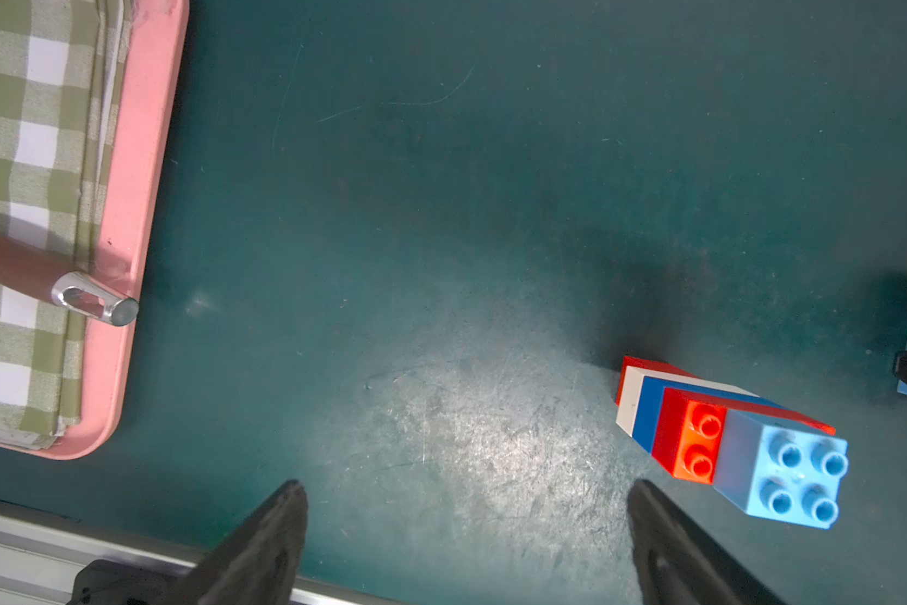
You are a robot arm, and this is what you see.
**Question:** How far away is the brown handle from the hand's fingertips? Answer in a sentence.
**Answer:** The Euclidean distance from the gripper fingertips to the brown handle is 28.5 cm.

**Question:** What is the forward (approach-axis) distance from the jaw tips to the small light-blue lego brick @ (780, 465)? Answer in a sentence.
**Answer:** Along where the gripper points, the separation between its tips and the small light-blue lego brick @ (780, 465) is 2.9 cm.

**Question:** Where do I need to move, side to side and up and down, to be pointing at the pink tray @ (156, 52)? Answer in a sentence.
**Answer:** The horizontal and vertical correction to target the pink tray @ (156, 52) is 18.9 cm to the left and 11.6 cm up.

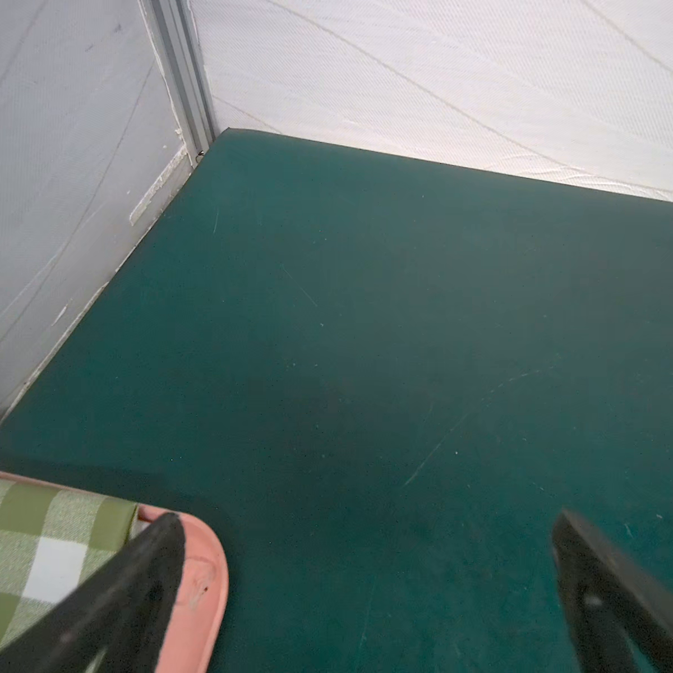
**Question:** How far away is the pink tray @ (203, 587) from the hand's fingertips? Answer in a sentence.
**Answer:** The Euclidean distance from the gripper fingertips to the pink tray is 13.1 cm.

